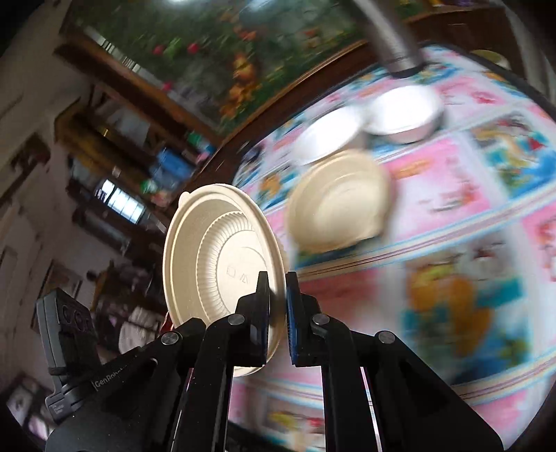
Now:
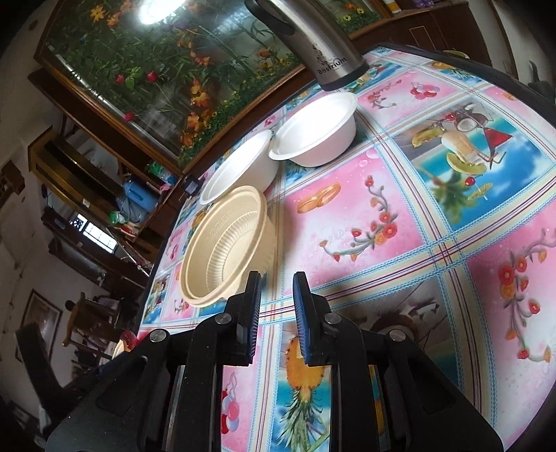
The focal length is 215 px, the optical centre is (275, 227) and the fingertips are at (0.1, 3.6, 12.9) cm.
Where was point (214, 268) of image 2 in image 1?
[315, 222]
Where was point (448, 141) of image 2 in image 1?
[504, 141]
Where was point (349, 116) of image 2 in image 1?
[437, 109]
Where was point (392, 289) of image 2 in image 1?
[477, 234]
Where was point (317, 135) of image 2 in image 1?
[412, 119]
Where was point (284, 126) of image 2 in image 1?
[373, 106]
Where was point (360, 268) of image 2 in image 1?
[455, 220]
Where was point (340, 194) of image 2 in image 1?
[430, 167]
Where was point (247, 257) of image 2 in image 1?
[379, 205]
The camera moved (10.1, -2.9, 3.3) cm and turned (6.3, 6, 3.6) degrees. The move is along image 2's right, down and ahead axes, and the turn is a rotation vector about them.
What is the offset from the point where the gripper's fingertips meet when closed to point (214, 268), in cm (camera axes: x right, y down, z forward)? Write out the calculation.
Same point in image 1: (315, 222)
Lens distortion: small
Corrected for the turn = (315, 222) rotated by (-6.3, -6, -3.6) degrees = (292, 244)
Disparity in x = 292 − 214 = 78 px
Pixels from centre = 292 − 275 = 17 px
Depth = (focal length × move right − pixels from centre × move ahead) ÷ disparity = (215 × 10.1 − 17 × 3.3) ÷ 78 = (2171.5 − 56.1) ÷ 78 = 2115.4 ÷ 78 = 27.1 cm
Right of the camera ≈ -7.9 cm
Down from the camera ≈ 5.4 cm
From the fingertips = (right, down, depth) − fingertips = (-7.9, 5.4, 27.1) − (0.1, 3.6, 12.9) = (-8.0, 1.8, 14.2) cm
If I closed now, would that point be between the fingertips? no
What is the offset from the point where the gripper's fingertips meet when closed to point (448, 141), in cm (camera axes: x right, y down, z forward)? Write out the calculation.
Same point in image 1: (504, 141)
Lens distortion: too large to triangulate
Depth by eye ≈ 13.2 cm
Right of the camera ≈ 15.4 cm
Down from the camera ≈ -7.7 cm
From the fingertips = (right, down, depth) − fingertips = (15.4, -7.7, 13.2) − (0.1, 3.6, 12.9) = (15.3, -11.3, 0.3) cm
If I closed now, would that point be between the fingertips? no
